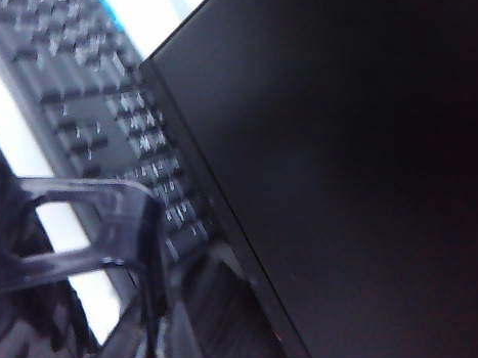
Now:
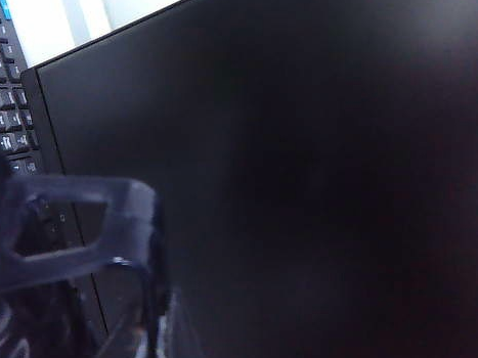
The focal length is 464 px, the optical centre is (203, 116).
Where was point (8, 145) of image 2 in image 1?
[148, 148]
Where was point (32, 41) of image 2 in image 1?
[147, 46]
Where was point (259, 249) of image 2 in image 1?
[450, 187]
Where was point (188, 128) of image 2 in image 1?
[320, 68]
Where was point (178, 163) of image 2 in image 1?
[319, 111]
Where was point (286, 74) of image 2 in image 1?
out of view
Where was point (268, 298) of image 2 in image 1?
out of view
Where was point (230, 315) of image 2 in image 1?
[434, 276]
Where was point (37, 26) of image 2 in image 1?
[147, 29]
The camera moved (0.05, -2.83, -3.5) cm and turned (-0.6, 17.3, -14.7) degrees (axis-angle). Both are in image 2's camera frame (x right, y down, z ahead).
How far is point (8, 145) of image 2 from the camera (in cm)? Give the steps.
In image 1: (148, 148)
Lens distortion: small
Corrected for the turn = (148, 148) rotated by (0.6, -17.3, 14.7) degrees = (-9, 110)
Disparity in y = 110 - 145 = -35 px
Pixels from centre = 110 - 116 = -6 px
Depth = (focal length * move down - pixels from centre * move ahead) / disparity = (464 * (-2.83) - (-6) * (-3.5)) / (-35) = (-1313.12 - 21) / (-35) = -1334.12 / (-35) = 38.1 cm
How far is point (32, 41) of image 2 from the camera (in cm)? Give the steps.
In image 1: (147, 46)
Lens distortion: small
Corrected for the turn = (147, 46) rotated by (0.6, -17.3, 14.7) degrees = (19, 3)
Disparity in y = 3 - 41 = -38 px
Pixels from centre = 3 - 116 = -113 px
Depth = (focal length * move down - pixels from centre * move ahead) / disparity = (464 * (-2.83) - (-113) * (-3.5)) / (-38) = (-1313.12 - 395.5) / (-38) = -1708.62 / (-38) = 45.0 cm
